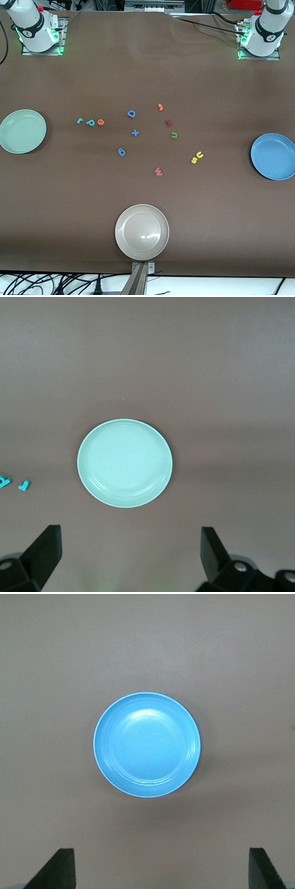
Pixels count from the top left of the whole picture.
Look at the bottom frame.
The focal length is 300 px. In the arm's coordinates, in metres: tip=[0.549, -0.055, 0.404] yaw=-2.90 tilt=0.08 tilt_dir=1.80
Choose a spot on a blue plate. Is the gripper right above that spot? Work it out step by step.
Blue plate: pixel (147, 745)
Going straight down, the gripper lands at: (176, 740)
Offset right in the picture ≈ -0.055 m
Offset up in the picture ≈ -0.009 m
Picture right, in the arm's axes = (cos(yaw), sin(yaw)) = (cos(-2.90), sin(-2.90)) = (-0.971, -0.239)
Picture up, in the arm's axes = (-sin(yaw), cos(yaw)) = (0.239, -0.971)
Move = offset right × picture right + offset up × picture up = -0.055 × (-0.971, -0.239) + (-0.009) × (0.239, -0.971) = (0.051, 0.022) m
Target = tip + move = (0.549, -0.055) + (0.051, 0.022) = (0.600, -0.033) m
Distance to move = √(0.051² + 0.022²) = 0.056 m
Lined up (within 0.02 m)? 0.056 ≥ 0.02, so no
